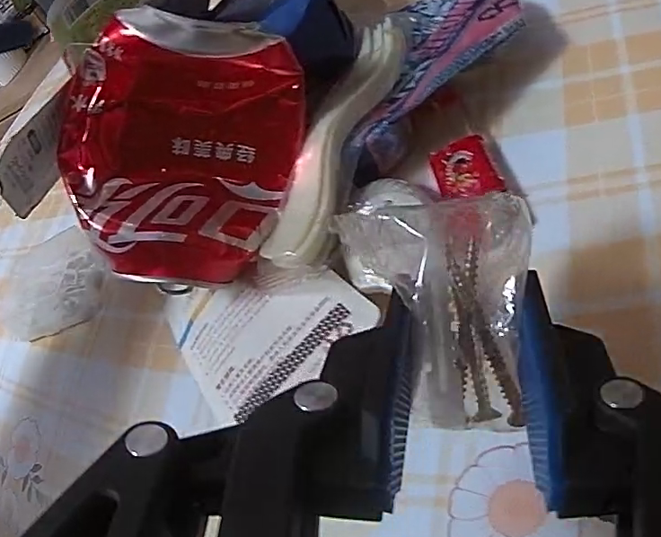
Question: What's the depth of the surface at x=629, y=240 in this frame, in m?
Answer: 0.155 m

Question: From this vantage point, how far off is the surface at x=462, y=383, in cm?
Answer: 10.8 cm

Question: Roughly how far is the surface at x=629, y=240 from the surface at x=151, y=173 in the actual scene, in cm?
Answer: 16.9 cm

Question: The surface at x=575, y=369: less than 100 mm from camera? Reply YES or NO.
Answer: YES

